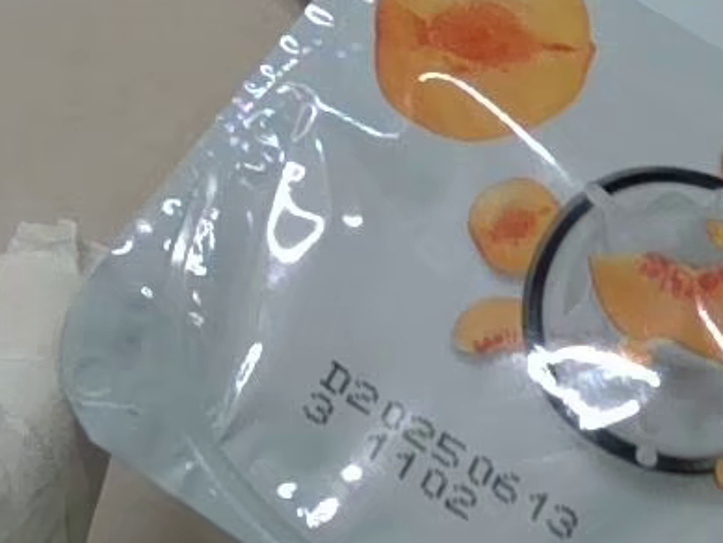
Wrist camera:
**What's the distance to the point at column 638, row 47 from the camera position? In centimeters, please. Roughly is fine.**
11 cm.

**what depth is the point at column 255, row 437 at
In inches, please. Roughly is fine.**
Roughly 4 in.

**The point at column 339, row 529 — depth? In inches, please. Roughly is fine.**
Maybe 4 in.

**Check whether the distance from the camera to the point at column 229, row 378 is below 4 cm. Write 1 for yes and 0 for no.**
0

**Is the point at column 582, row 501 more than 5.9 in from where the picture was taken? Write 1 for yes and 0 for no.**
0

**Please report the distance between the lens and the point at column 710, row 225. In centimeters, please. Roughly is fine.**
I'd estimate 10 cm.

